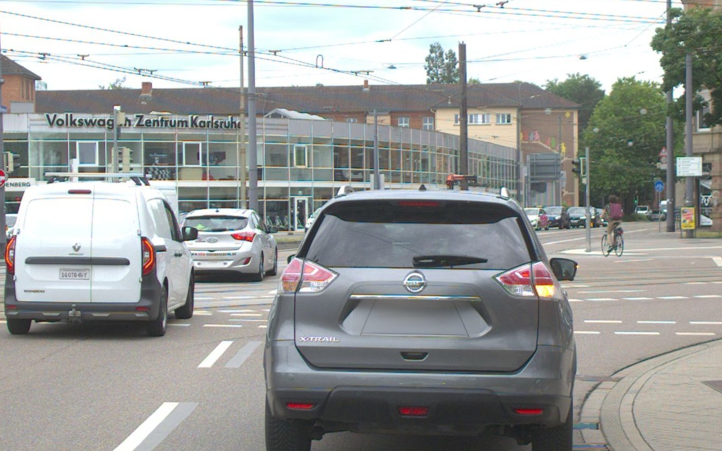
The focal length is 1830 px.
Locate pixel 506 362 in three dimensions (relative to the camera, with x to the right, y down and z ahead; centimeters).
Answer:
(78, 72, 978)

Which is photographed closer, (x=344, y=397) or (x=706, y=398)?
(x=344, y=397)

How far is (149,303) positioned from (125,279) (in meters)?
0.38

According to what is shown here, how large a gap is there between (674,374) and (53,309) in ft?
22.6

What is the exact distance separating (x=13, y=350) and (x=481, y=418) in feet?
34.3

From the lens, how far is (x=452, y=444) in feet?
33.1

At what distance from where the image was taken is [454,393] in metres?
9.83

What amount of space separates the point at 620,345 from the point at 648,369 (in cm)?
260

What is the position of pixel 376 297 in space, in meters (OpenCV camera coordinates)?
(0.08, 0.38, 9.81)

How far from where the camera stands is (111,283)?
20.1 metres

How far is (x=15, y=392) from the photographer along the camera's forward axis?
1534cm

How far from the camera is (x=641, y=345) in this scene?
20.8 metres

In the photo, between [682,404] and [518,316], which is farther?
[682,404]

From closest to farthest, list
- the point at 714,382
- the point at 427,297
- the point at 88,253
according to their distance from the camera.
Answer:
the point at 427,297 → the point at 714,382 → the point at 88,253

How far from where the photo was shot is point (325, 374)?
9842mm

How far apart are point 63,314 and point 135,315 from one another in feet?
2.60

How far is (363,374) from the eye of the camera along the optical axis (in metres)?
9.82

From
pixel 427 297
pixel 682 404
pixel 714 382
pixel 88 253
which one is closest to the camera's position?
pixel 427 297

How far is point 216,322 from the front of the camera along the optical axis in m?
23.2

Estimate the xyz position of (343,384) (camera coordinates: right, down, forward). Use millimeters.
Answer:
(-94, 854, 9877)

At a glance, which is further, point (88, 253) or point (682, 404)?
point (88, 253)

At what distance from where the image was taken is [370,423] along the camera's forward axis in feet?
32.5

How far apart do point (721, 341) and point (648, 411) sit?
23.5 feet
